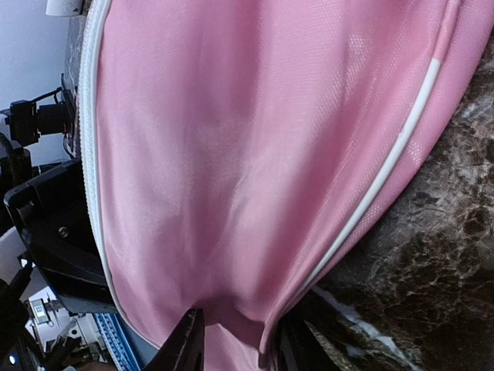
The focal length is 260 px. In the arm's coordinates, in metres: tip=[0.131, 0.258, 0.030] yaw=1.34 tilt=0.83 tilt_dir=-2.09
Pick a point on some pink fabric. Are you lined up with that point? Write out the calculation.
Pink fabric: at (252, 116)
Spot straight below the gripper: (240, 320)
Offset right in the picture ≈ 0.004 m
Offset up in the picture ≈ 0.074 m
Picture right, in the arm's axes = (cos(yaw), sin(yaw)) = (cos(1.34), sin(1.34)) = (0.229, 0.973)
Picture up, in the arm's axes = (-sin(yaw), cos(yaw)) = (-0.973, 0.229)
Move = offset right × picture right + offset up × picture up = 0.004 × (0.229, 0.973) + 0.074 × (-0.973, 0.229) = (-0.071, 0.021) m
New position = tip + move = (0.131, 0.258) + (-0.071, 0.021) = (0.060, 0.279) m
Distance to move = √((-0.071)² + 0.021²) = 0.074 m
Lined up (within 0.02 m)? 0.074 ≥ 0.02, so no
